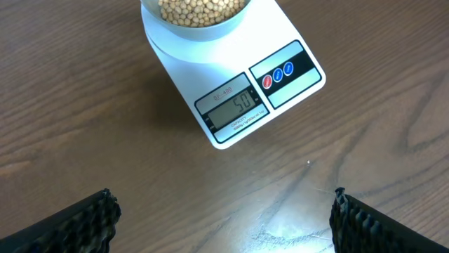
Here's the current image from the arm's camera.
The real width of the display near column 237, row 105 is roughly 20 millimetres.
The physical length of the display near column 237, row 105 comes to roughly 52 millimetres.
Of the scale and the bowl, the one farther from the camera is the scale.
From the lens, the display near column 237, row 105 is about 255 millimetres away.
